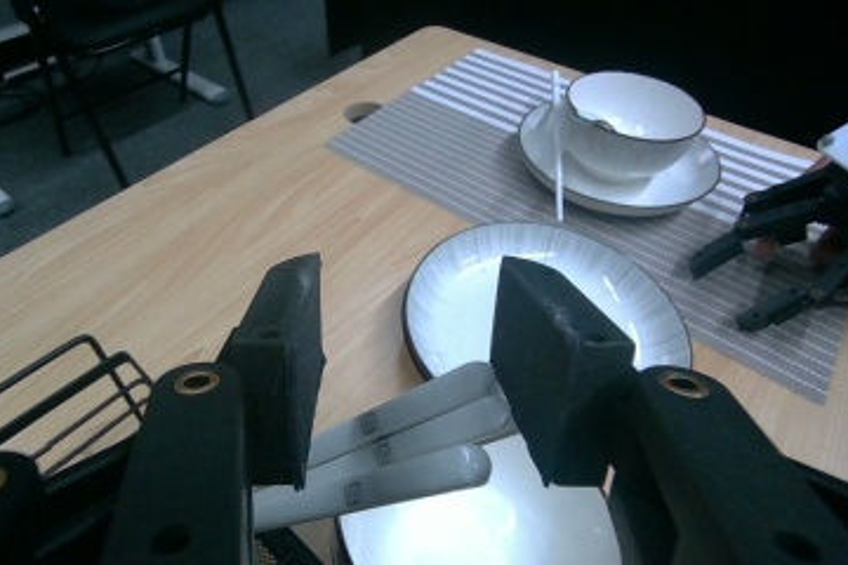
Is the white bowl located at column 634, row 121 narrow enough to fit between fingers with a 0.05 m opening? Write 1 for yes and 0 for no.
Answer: 0
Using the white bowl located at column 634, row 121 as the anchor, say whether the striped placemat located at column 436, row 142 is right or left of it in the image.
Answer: Left
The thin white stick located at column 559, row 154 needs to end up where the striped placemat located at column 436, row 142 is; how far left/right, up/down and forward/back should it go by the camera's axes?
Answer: Left: 0.098 m; up: 0.031 m; forward: 0.074 m
